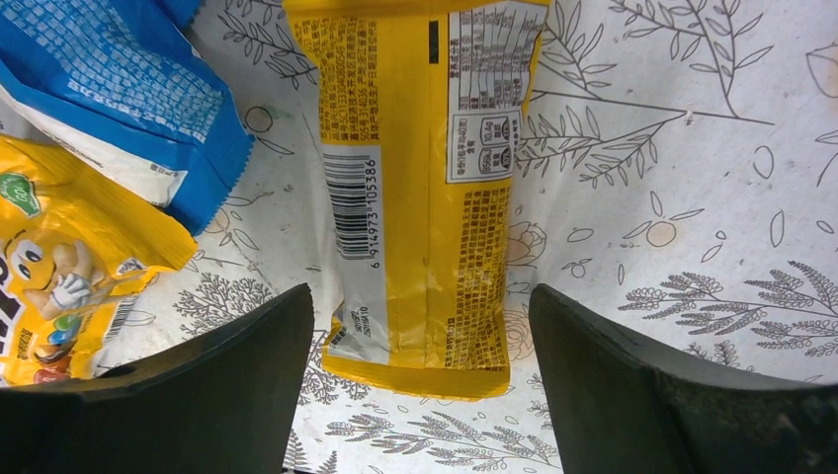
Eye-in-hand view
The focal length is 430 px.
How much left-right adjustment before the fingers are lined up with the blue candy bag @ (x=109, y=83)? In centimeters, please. 7.5cm to the left
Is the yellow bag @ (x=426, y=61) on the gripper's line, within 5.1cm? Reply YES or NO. NO
